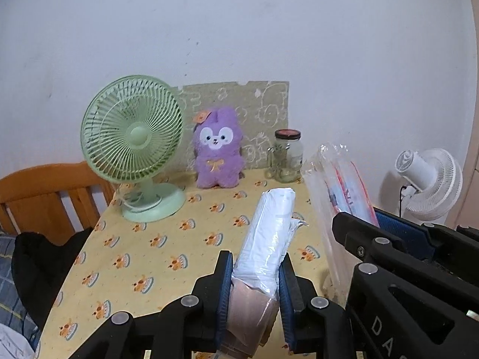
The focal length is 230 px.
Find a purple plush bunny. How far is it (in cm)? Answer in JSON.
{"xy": [216, 138], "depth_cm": 59.5}
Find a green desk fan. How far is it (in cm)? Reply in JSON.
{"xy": [131, 126], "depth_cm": 35.8}
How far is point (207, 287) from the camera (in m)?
0.090
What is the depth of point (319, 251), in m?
0.406
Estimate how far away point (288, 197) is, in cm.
12.6
